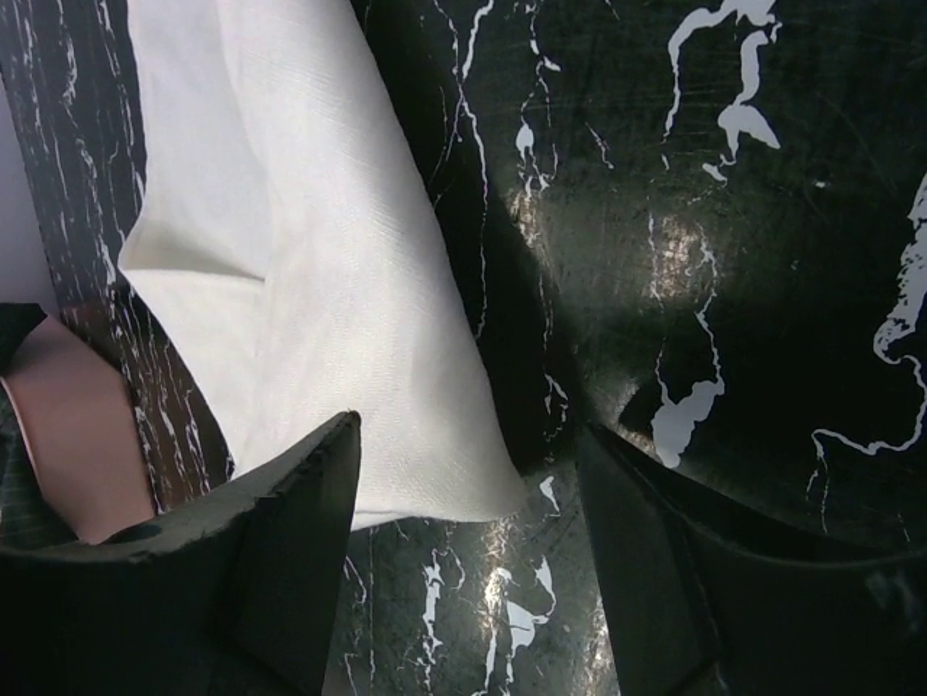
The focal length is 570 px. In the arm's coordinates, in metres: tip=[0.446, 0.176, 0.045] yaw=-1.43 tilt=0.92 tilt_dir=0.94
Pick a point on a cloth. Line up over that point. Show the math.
Cloth: at (284, 253)
Spot straight below the gripper: (539, 395)
Error right in the image ≈ -0.120 m
Error up in the image ≈ 0.035 m
Image right, in the arm's axes = (cos(yaw), sin(yaw)) = (cos(-1.43), sin(-1.43)) = (0.140, -0.990)
Image up, in the arm's axes = (-sin(yaw), cos(yaw)) = (0.990, 0.140)
Move = error right × image right + error up × image up = -0.120 × (0.140, -0.990) + 0.035 × (0.990, 0.140) = (0.018, 0.124) m
Target = tip + move = (0.446, 0.176) + (0.018, 0.124) = (0.464, 0.300) m
Distance to move = √(0.018² + 0.124²) = 0.125 m
Already lined up (within 0.02 m)? 0.125 ≥ 0.02, so no
